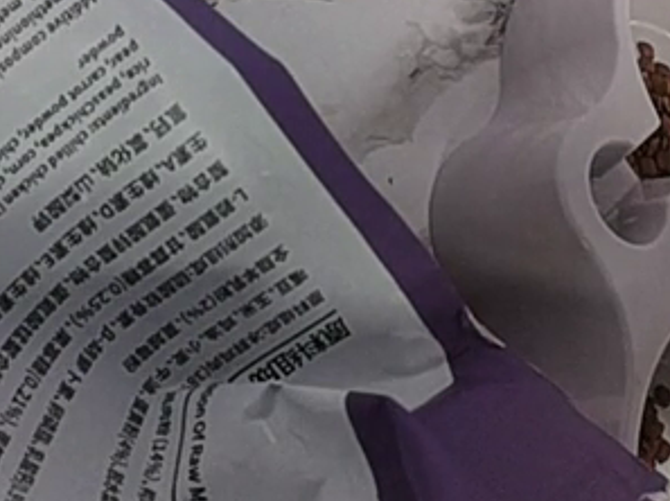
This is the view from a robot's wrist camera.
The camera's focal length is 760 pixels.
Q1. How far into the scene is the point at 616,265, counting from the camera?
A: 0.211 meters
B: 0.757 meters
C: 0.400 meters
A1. A: 0.211 meters

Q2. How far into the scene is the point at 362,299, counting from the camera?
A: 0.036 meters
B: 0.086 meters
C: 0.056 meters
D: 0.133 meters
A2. D: 0.133 meters

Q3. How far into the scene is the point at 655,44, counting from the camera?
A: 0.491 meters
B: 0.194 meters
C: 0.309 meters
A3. C: 0.309 meters

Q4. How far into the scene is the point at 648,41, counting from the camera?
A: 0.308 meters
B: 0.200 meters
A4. A: 0.308 meters

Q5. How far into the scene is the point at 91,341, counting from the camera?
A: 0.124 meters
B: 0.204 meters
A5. A: 0.124 meters

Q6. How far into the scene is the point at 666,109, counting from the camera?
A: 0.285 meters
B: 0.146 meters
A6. A: 0.285 meters

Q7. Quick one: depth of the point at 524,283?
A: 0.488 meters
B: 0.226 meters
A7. B: 0.226 meters

